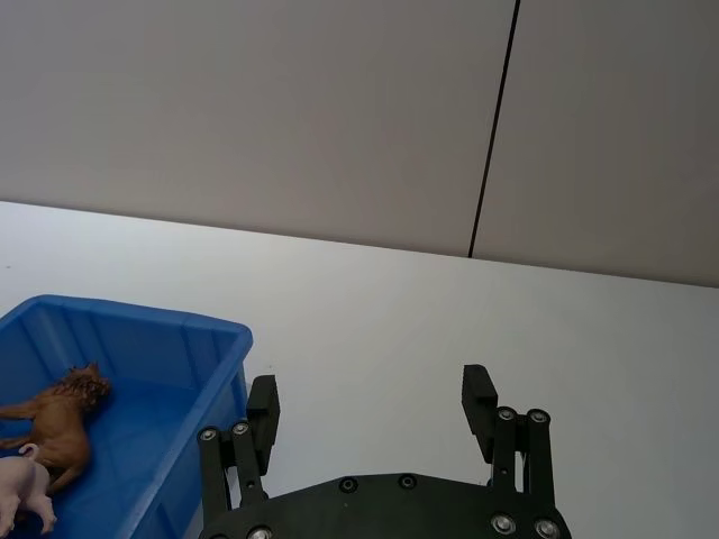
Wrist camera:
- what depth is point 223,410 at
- about 0.285 m
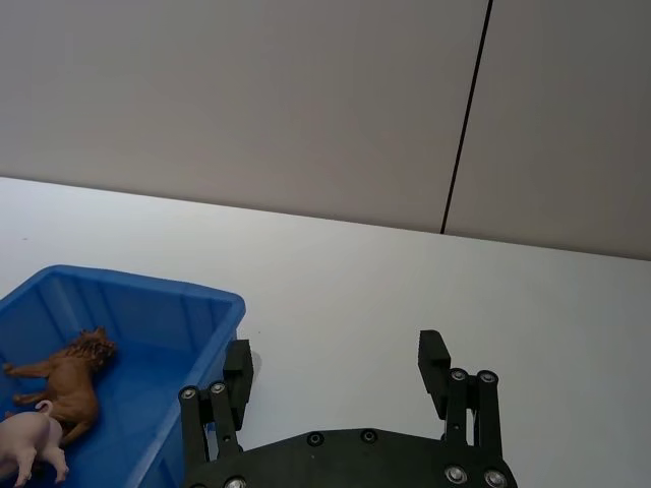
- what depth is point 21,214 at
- about 0.530 m
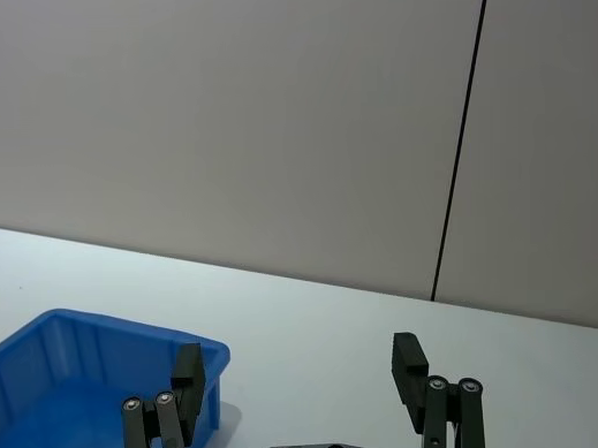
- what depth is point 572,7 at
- about 0.432 m
